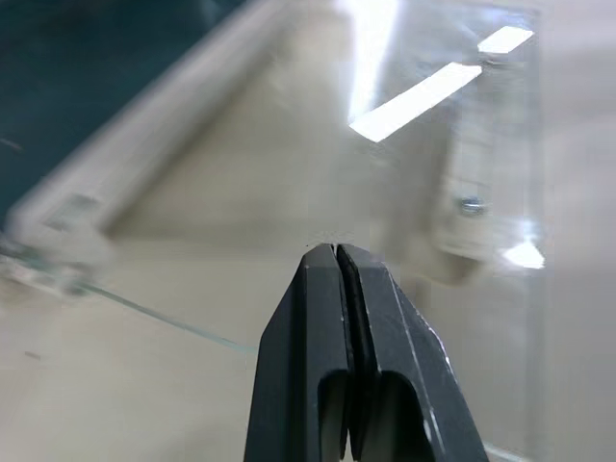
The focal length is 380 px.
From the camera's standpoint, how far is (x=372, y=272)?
0.074 meters

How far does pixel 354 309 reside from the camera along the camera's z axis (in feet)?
0.224

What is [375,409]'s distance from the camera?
6.0 centimetres

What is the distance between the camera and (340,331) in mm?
65

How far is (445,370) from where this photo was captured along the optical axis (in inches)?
2.38

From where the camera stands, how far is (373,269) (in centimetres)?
7.6

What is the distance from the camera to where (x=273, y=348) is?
6.5 cm

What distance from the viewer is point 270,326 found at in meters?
0.069

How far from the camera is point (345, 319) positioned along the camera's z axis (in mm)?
68
